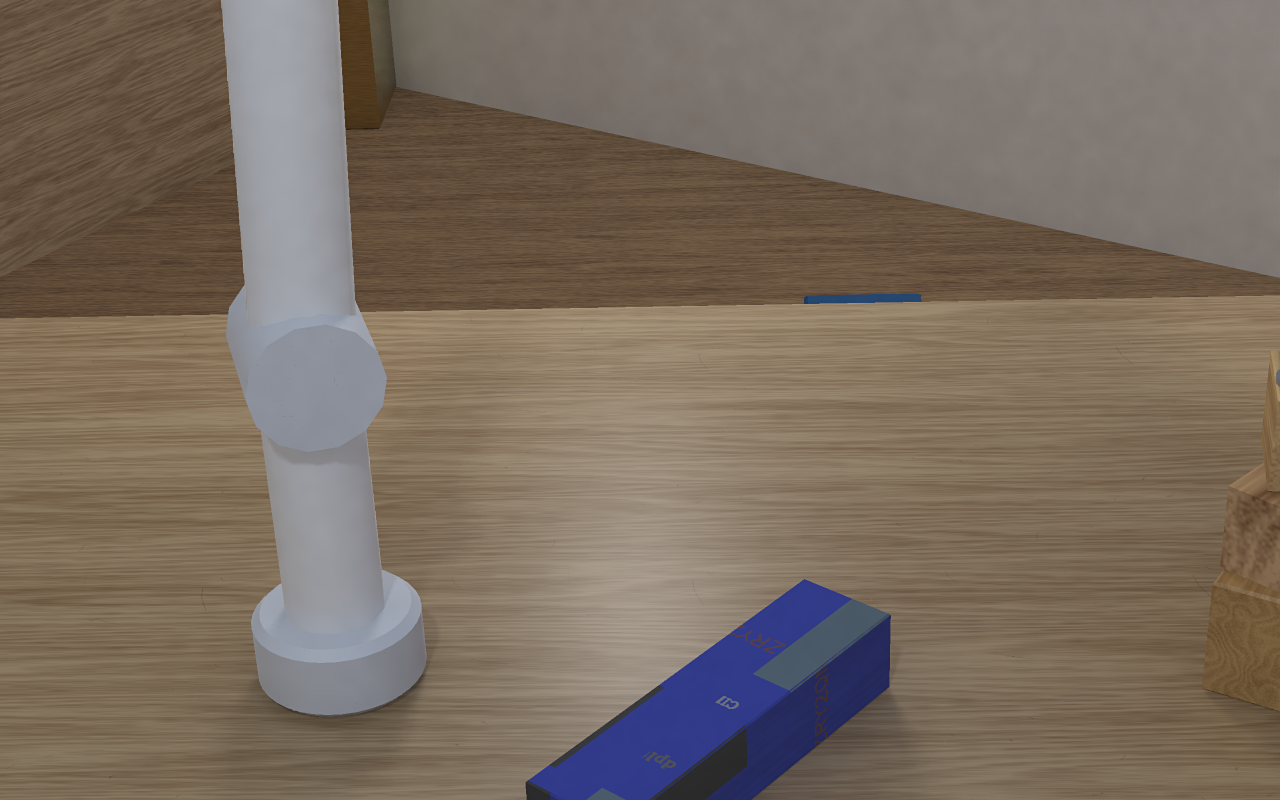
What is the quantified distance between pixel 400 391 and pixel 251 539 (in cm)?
16.0

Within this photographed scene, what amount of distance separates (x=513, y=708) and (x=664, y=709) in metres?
0.095

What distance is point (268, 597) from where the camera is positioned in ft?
3.180

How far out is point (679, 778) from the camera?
2.763 feet

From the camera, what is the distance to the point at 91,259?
143.72 inches

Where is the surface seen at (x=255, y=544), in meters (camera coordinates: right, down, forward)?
(-0.187, 0.070, 1.075)

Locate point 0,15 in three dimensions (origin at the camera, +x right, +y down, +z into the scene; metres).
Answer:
(-1.004, -0.604, 3.473)

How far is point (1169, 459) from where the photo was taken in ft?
3.653

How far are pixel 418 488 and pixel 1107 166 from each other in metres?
2.574

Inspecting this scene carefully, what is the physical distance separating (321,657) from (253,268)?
6.81 inches

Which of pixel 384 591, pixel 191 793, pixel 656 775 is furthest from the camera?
pixel 384 591

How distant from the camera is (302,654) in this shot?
3.062 ft

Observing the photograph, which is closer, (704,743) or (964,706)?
(704,743)

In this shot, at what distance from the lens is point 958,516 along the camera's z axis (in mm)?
1073

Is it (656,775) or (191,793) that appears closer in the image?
(656,775)

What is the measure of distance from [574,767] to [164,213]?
309.8cm

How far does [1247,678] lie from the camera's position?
0.927 metres

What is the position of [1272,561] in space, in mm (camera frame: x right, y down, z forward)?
(259, 66, 905)

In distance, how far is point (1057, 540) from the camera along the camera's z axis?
105.1cm

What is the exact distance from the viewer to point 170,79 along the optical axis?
3815 millimetres

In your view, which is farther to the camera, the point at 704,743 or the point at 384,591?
the point at 384,591

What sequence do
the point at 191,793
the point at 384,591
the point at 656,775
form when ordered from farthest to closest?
the point at 384,591
the point at 191,793
the point at 656,775

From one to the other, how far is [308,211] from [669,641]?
267 mm
